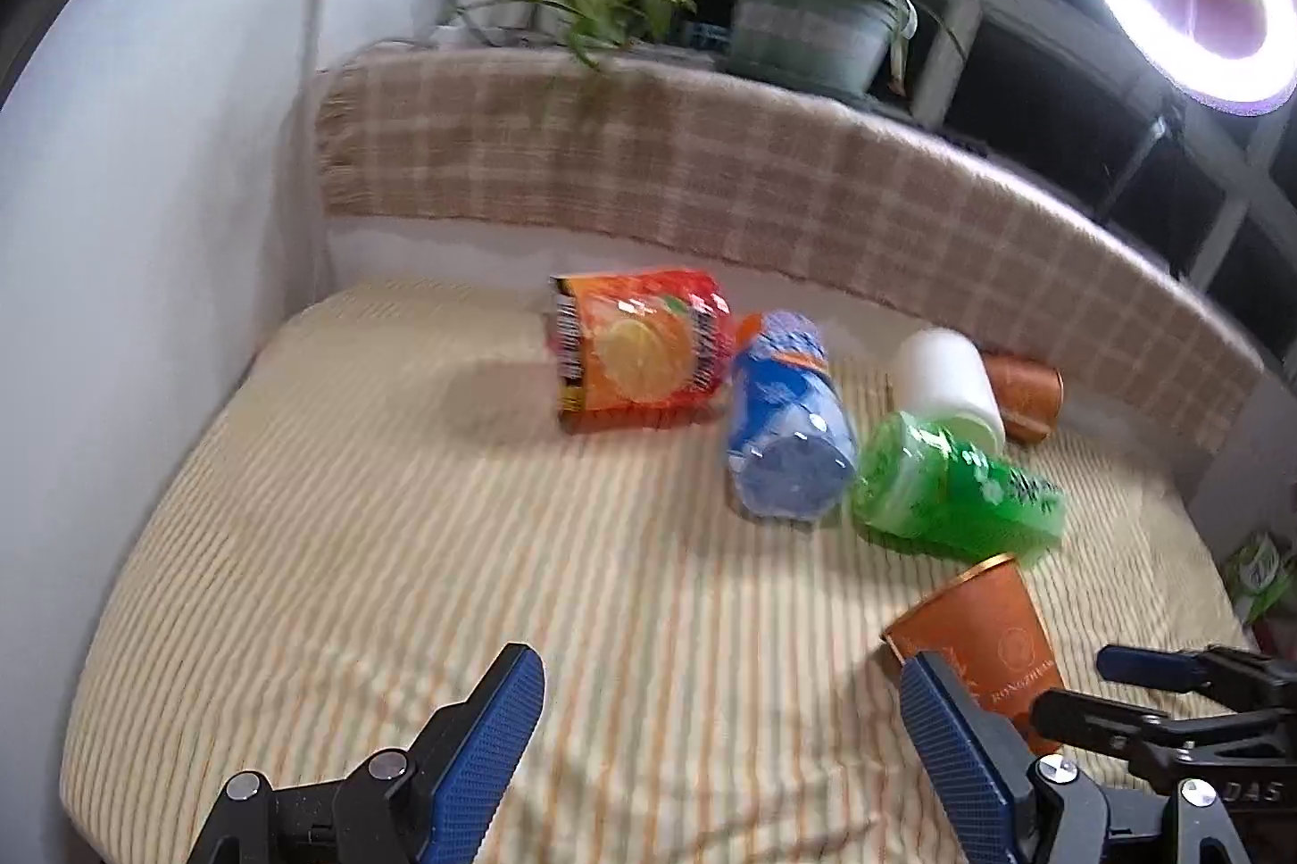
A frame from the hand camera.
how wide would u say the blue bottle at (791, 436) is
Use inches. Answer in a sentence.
In reality, the blue bottle at (791, 436) is 2.3 inches wide.
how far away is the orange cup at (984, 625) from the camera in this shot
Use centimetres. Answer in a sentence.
The orange cup at (984, 625) lies at roughly 19.6 centimetres from the camera.
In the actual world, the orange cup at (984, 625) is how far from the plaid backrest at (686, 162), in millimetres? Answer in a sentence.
The plaid backrest at (686, 162) lies at a distance from the orange cup at (984, 625) of about 325 millimetres.
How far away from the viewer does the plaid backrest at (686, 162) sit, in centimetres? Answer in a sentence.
From where the picture was taken, the plaid backrest at (686, 162) is about 31.2 centimetres away.
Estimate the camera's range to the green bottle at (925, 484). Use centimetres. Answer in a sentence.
The camera is separated from the green bottle at (925, 484) by 25.9 centimetres.
